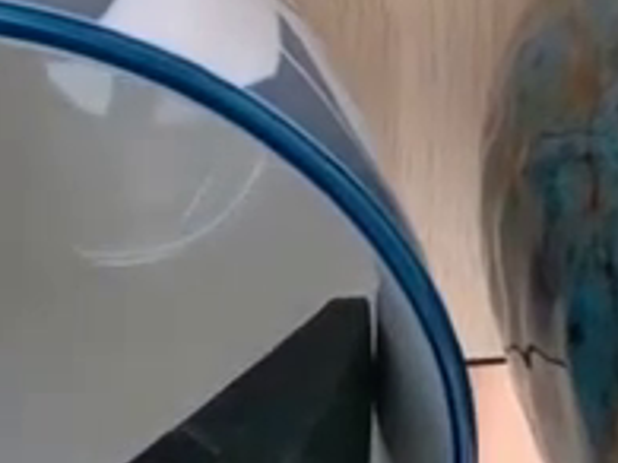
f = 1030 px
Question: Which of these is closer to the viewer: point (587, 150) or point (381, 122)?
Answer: Looks like point (587, 150).

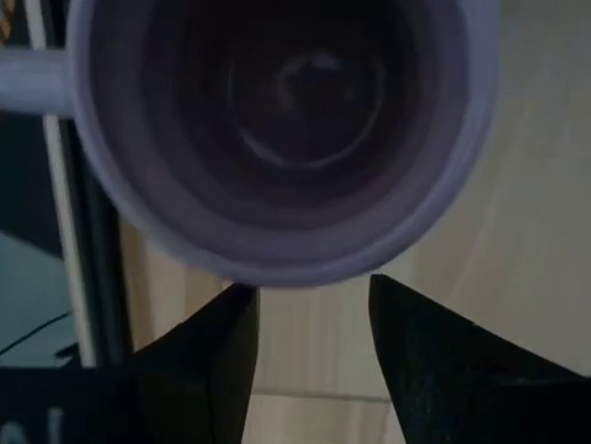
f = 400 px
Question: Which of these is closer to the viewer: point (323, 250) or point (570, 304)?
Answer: Looks like point (323, 250).

